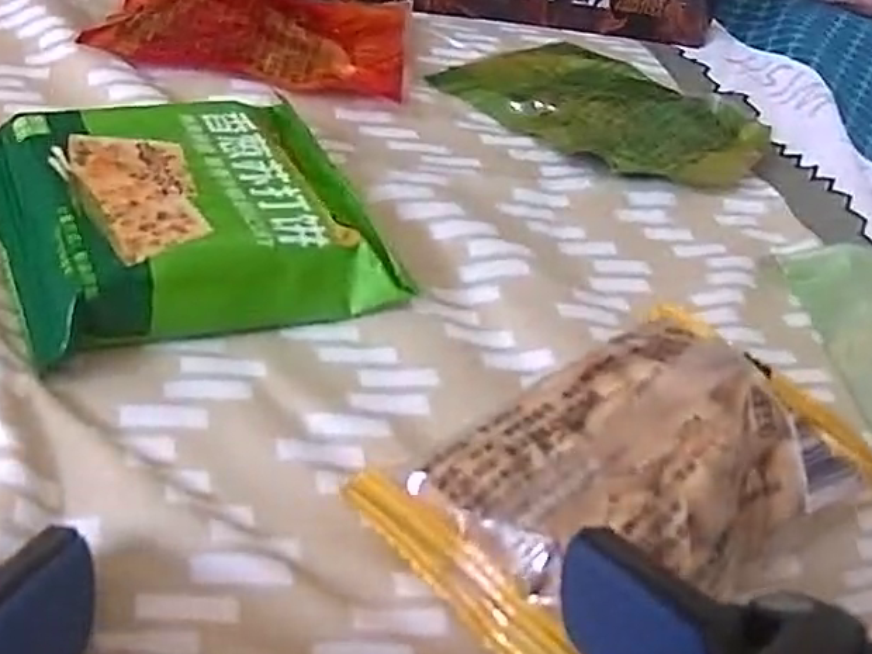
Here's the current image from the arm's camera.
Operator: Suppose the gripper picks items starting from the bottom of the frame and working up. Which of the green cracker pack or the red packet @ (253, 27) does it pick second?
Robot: the red packet
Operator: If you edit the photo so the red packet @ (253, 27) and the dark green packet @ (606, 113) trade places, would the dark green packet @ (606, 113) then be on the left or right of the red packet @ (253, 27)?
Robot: left
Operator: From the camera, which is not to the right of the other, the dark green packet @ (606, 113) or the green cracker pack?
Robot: the green cracker pack
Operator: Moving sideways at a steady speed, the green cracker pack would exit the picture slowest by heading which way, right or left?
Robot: right
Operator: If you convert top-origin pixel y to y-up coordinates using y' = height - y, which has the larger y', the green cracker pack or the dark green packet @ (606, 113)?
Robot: the dark green packet
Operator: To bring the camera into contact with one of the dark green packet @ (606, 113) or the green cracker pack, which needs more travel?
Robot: the dark green packet
